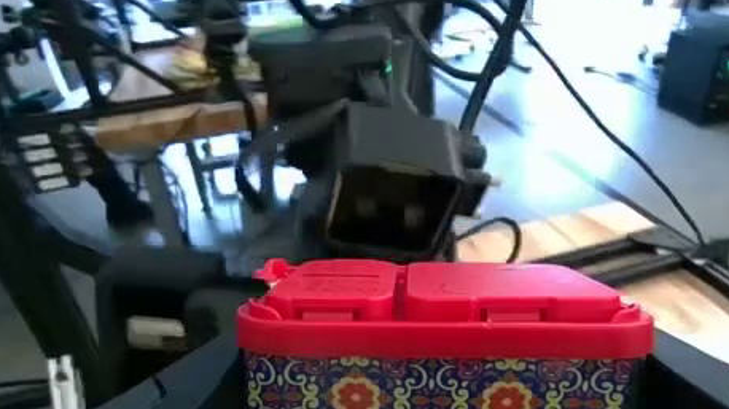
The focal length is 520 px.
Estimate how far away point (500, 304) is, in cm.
7.9
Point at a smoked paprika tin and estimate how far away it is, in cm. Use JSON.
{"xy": [443, 371], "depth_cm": 7.5}
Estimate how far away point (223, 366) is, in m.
0.077
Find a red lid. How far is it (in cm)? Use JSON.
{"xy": [347, 307], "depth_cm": 8.1}
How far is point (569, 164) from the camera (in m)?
2.911
